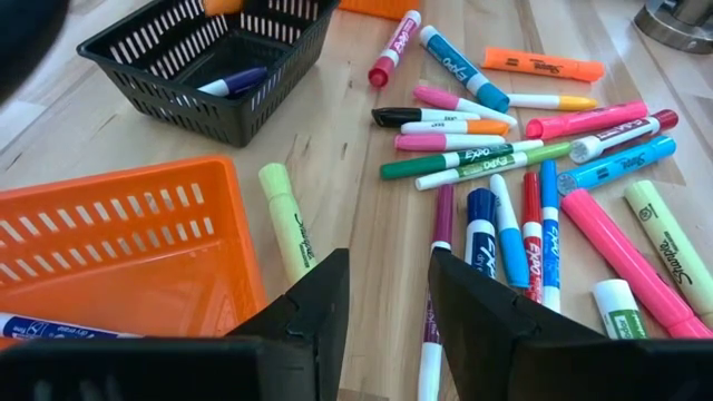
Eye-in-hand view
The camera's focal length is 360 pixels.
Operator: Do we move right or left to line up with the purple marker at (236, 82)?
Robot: Left
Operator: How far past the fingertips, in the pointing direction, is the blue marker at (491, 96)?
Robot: 21.6 centimetres
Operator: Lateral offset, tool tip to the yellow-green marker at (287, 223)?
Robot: 5.0 centimetres left
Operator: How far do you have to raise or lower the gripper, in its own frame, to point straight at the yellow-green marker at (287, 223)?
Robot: 2.3 centimetres down
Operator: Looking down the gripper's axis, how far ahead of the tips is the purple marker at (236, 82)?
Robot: 18.9 centimetres
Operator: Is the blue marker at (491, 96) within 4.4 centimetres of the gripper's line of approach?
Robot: No
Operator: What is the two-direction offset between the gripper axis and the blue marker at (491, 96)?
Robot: 10.0 centimetres right / 3.7 centimetres up
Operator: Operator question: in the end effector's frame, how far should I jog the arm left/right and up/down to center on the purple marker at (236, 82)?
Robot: 10.3 centimetres left / 4.9 centimetres up
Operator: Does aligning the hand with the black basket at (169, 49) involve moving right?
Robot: No
